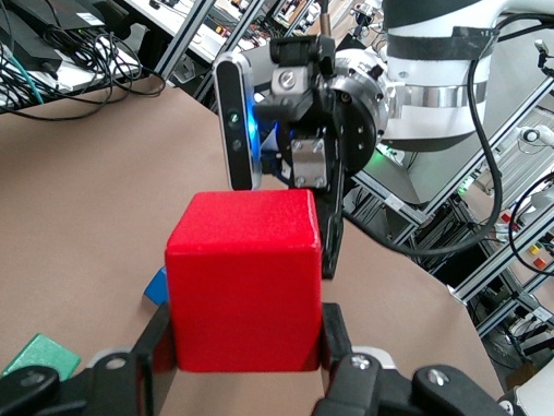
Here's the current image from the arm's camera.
Input: The red block — how wide is it in reality?
Output: 4.9 centimeters.
Input: The red block — depth?
Output: 13.3 centimeters.
